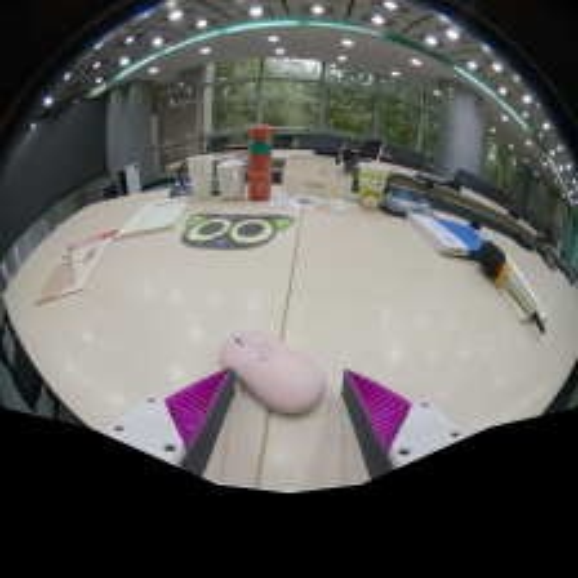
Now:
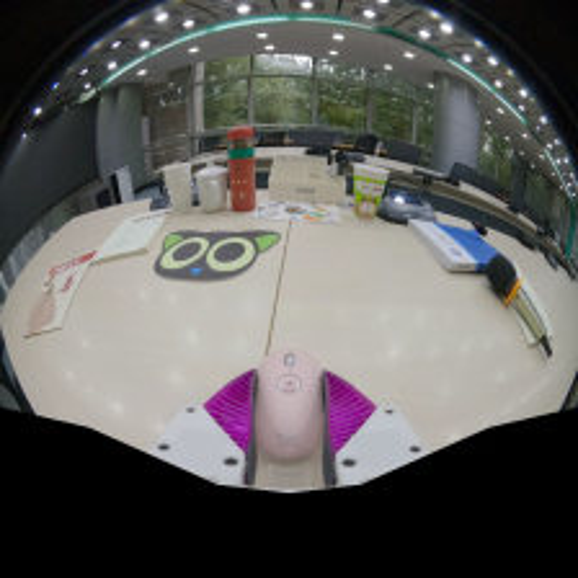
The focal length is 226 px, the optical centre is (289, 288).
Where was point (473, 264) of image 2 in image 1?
[465, 249]
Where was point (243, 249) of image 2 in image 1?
[263, 227]
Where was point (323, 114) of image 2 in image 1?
[331, 119]
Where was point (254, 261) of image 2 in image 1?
[273, 237]
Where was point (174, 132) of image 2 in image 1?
[181, 132]
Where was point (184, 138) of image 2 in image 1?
[192, 138]
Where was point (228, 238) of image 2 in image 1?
[248, 220]
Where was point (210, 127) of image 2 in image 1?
[218, 128]
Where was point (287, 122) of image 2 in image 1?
[295, 125]
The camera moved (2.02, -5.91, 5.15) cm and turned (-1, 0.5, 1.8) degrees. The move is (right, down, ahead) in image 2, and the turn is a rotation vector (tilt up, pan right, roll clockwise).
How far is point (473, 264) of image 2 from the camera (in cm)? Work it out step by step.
Match in image 1: (465, 249)
Lens distortion: too large to triangulate
Depth by eye ≈ 35.2 cm
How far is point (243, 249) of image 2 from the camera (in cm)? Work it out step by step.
Match in image 1: (263, 227)
Lens distortion: small
Without the rotation = (263, 227) rotated by (1, -0.5, -1.8) degrees = (259, 224)
Shift in y = 224 - 249 = -25 px
Pixels from centre = 224 - 288 = -64 px
Depth = (focal length · move down - pixels from centre · move ahead) / shift = (226 · (-5.91) - (-64) · 5.15) / (-25) = (-1335.66 - (-329.6)) / (-25) = -1006.06 / (-25) = 40.2 cm
